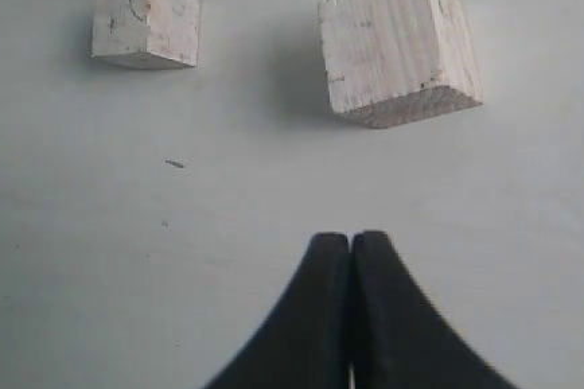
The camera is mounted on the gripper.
Drag the smallest cube located at (x=146, y=22) horizontally toward the nearest side edge of the frame. Which of its sides is at the back, left or right?
right

If the image is rotated 180 degrees, which side of the smallest cube located at (x=146, y=22) does the large pale cube located at (x=400, y=59) end up on: right or left?
left

Suppose a robot drags the large pale cube located at (x=400, y=59) a little to the left. Relative to the image, is that toward the centre or away from the centre?
toward the centre

